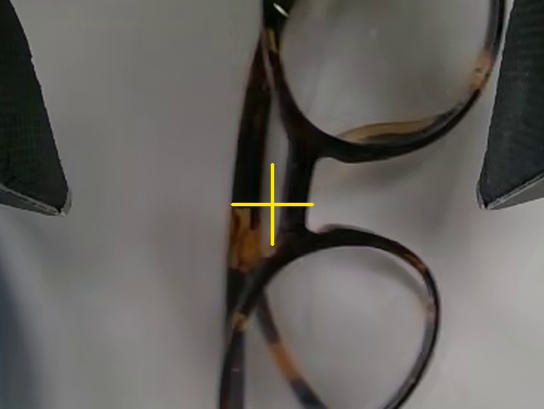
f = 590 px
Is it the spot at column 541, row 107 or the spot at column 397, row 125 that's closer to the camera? spot at column 541, row 107
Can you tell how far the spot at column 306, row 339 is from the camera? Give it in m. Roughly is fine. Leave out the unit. 0.13
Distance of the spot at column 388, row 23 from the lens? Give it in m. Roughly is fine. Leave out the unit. 0.11
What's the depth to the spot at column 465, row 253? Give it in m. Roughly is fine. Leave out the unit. 0.12
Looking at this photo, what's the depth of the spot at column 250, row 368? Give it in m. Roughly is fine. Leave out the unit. 0.13
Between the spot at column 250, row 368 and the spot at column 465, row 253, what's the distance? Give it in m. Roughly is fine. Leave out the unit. 0.05
